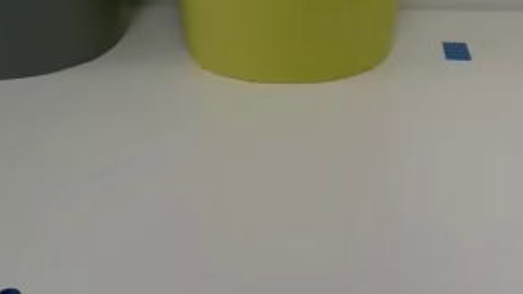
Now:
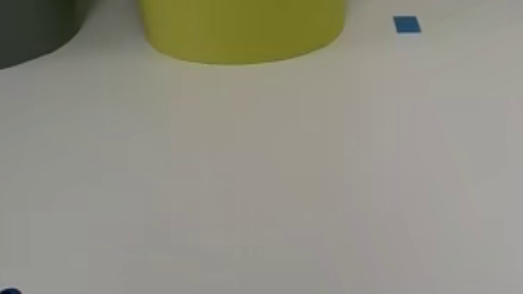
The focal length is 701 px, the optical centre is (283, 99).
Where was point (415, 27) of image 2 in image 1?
[464, 54]
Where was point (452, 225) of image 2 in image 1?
[498, 271]
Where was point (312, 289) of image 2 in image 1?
out of view
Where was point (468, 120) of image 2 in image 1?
[518, 157]
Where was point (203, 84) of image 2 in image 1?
[242, 102]
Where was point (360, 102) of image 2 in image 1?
[404, 131]
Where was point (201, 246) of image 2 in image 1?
[231, 276]
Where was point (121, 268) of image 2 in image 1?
[146, 293]
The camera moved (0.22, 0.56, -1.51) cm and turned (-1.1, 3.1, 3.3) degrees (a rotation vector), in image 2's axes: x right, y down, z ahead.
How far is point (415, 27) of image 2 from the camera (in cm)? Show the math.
Same point in image 1: (464, 54)
Lens distortion: small
With the camera's turn undone = (464, 54) rotated by (1.1, -3.1, -3.3) degrees = (421, 32)
Disparity in x = 421 − 415 = 6 px, too small to triangulate
Depth by eye ≈ 55.7 cm
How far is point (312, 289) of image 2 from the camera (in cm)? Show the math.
Same point in image 1: out of view, so can't triangulate
Depth by eye ≈ 28.8 cm
